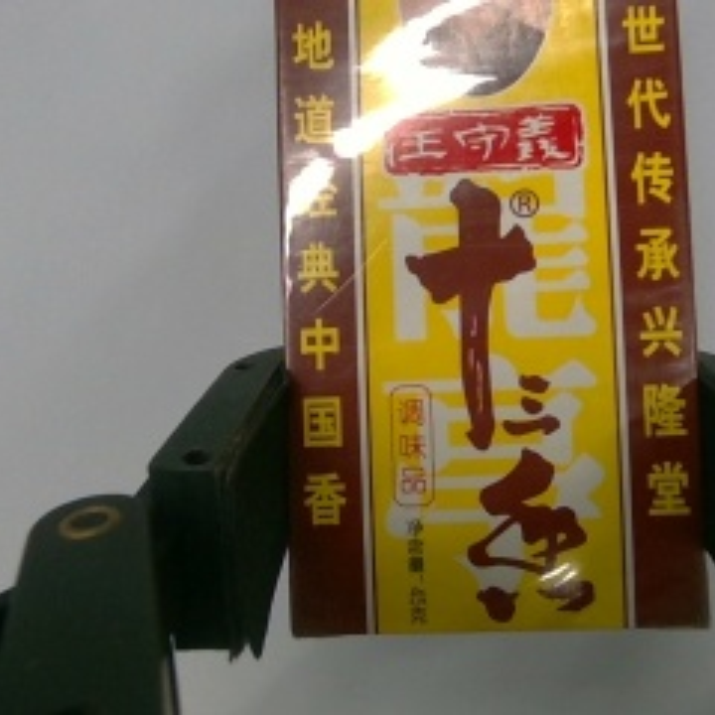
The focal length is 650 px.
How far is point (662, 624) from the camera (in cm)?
8.1
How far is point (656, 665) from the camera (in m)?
0.128
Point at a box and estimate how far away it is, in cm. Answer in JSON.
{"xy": [493, 341], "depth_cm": 8.2}
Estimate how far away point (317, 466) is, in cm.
8.3
